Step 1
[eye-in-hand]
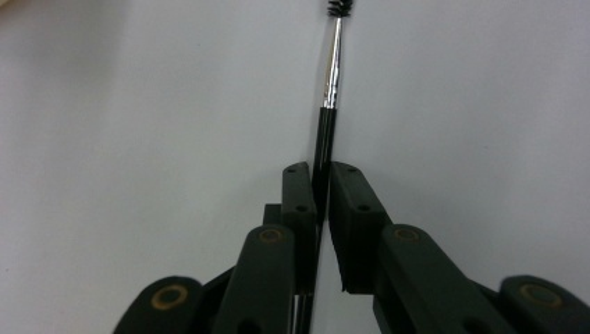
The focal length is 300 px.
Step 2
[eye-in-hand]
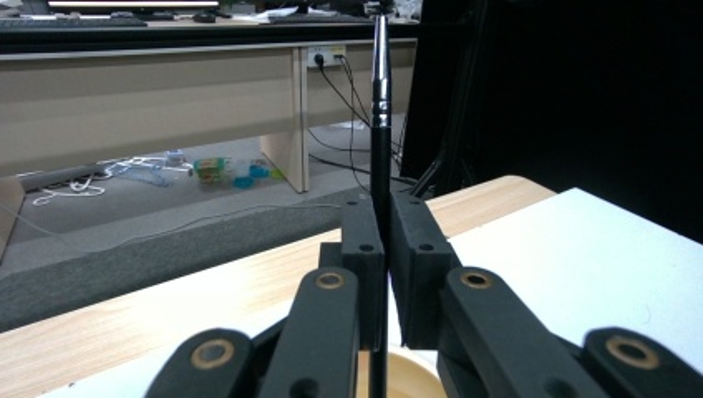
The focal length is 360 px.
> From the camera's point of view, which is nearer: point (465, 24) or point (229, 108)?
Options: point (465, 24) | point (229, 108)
point (465, 24)
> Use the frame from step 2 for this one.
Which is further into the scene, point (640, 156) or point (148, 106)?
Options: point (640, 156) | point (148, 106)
point (148, 106)
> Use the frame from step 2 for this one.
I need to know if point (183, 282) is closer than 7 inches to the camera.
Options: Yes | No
No
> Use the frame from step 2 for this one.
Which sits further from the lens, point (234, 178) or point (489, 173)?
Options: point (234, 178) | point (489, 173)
point (234, 178)
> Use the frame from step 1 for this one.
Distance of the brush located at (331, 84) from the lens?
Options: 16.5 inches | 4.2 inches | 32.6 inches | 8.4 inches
4.2 inches
